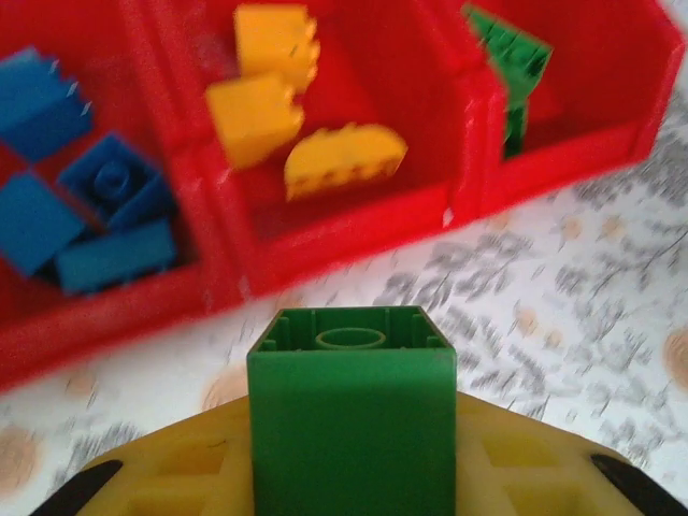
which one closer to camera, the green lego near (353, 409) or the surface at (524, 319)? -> the green lego near (353, 409)
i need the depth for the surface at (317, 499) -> 2.6in
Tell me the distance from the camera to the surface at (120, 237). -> 7.3in
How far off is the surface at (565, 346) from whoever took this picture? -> 9.4in
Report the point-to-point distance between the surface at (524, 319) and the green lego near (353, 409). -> 7.9in
